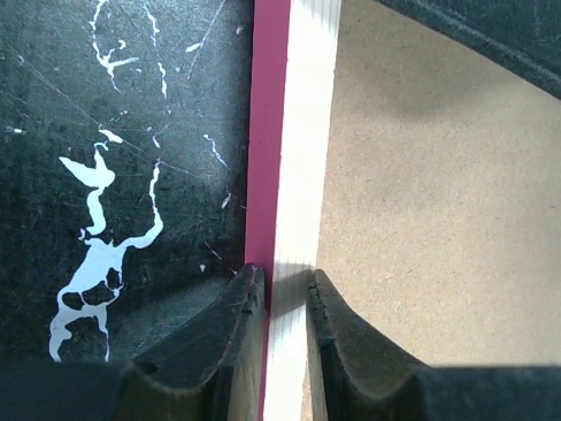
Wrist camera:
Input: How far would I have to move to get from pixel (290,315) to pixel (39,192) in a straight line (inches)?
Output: 3.1
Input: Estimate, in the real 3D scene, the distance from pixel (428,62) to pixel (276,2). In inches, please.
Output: 2.1
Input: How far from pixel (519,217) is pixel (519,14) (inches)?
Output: 5.1
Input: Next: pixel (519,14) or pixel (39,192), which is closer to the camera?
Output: pixel (519,14)
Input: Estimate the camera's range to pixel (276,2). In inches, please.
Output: 4.9
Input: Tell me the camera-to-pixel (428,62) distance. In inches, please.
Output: 6.0
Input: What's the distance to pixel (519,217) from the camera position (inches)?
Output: 8.1
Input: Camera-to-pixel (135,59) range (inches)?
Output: 4.8
